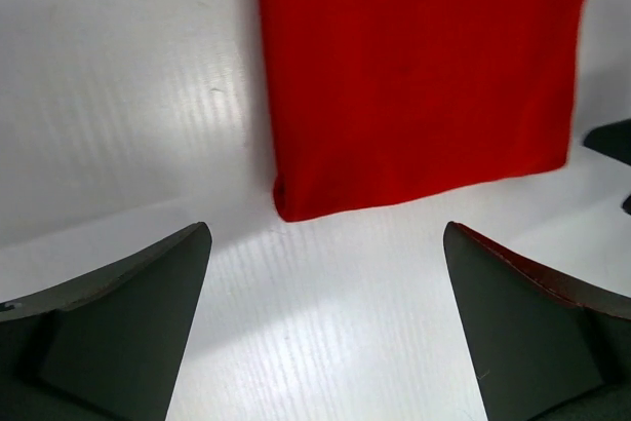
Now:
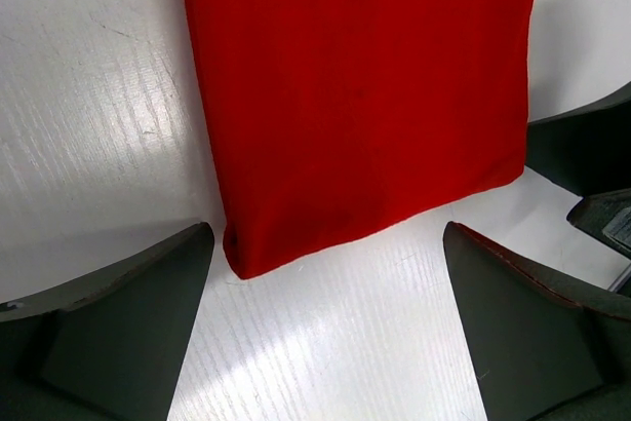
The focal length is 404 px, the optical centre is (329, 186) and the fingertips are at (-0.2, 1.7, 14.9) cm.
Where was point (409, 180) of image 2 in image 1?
[446, 155]
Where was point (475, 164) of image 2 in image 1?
[514, 148]
